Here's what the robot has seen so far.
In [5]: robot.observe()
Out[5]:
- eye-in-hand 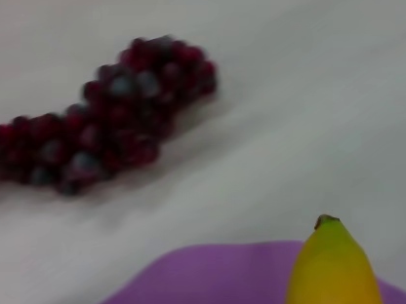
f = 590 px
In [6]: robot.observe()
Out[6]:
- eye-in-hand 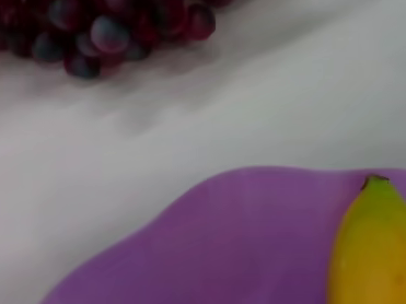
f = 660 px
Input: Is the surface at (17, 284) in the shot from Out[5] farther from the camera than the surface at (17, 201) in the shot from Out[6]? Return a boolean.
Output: True
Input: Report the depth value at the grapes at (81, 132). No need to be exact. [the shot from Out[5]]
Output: 389 mm
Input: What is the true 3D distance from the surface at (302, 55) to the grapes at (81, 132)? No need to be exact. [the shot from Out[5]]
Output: 196 mm
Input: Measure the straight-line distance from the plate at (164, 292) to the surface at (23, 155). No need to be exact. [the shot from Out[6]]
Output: 109 mm
